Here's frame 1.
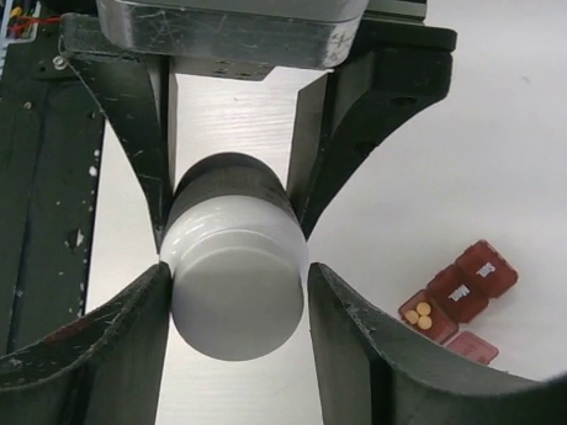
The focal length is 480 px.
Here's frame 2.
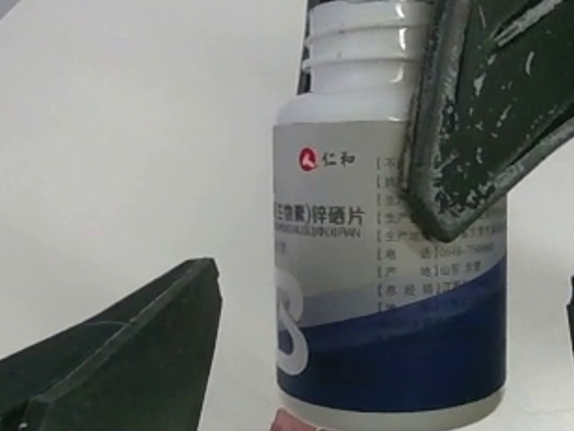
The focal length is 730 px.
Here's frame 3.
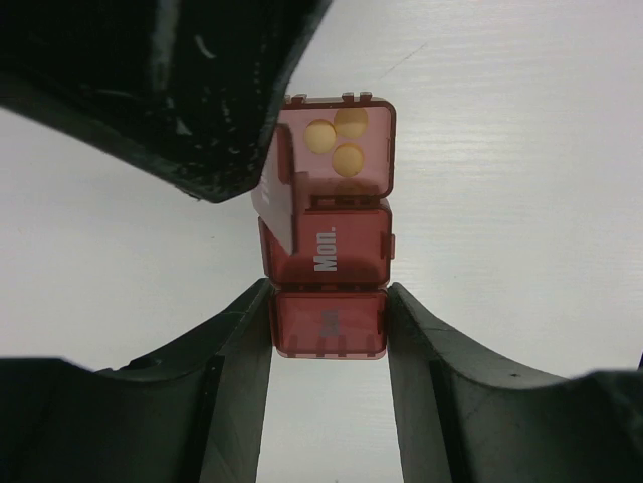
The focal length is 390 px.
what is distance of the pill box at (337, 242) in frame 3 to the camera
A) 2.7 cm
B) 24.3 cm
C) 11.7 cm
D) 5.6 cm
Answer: C
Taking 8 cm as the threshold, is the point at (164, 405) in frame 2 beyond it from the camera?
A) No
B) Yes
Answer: B
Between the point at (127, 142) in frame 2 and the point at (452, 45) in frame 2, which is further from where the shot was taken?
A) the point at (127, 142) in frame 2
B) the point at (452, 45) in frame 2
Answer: A
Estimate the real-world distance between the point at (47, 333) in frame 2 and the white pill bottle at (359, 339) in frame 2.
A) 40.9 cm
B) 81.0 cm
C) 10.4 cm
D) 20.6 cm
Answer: A
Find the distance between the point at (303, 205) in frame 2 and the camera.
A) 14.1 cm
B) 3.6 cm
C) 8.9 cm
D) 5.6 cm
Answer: A
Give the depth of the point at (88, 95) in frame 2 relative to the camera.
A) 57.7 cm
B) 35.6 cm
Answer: A
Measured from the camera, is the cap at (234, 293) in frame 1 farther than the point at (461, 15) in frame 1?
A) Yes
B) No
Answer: B
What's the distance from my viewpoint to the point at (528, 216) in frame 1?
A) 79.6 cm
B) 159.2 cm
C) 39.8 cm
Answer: C
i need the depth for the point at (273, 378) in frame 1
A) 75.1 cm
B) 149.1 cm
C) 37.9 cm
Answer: C
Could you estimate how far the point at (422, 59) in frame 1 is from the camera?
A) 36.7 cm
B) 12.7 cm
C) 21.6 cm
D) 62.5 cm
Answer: B
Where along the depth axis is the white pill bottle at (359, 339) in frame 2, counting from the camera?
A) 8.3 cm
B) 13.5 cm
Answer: B
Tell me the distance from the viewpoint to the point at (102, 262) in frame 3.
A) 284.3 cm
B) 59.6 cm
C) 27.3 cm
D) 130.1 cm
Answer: C
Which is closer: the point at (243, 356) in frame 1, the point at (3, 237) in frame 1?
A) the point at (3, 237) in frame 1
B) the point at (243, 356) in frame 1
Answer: B
